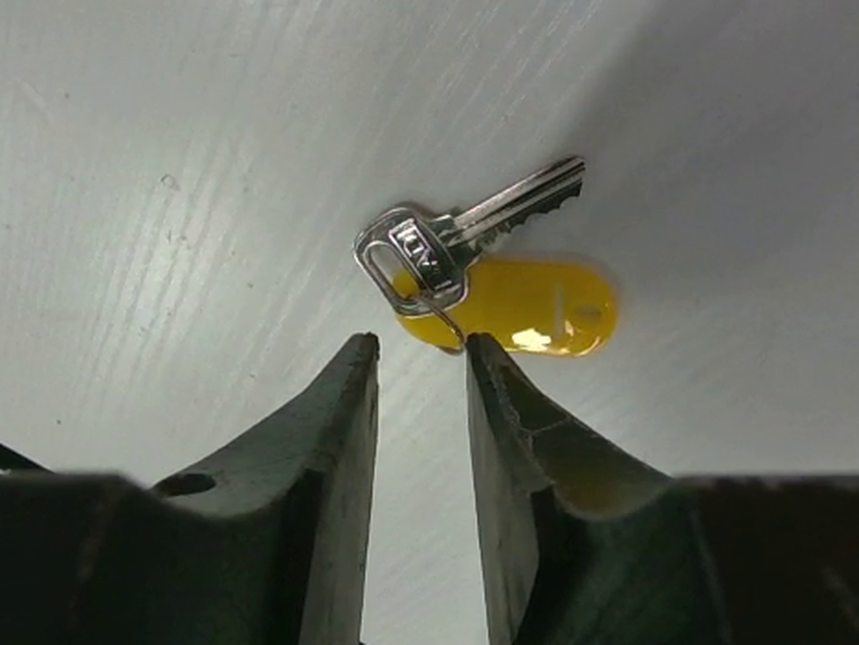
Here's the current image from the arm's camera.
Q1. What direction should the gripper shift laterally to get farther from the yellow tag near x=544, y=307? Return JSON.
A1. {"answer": "left"}

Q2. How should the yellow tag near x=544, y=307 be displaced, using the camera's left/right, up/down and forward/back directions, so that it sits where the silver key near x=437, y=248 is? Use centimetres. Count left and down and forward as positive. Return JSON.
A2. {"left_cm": 2.2, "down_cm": -1.2, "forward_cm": -0.1}

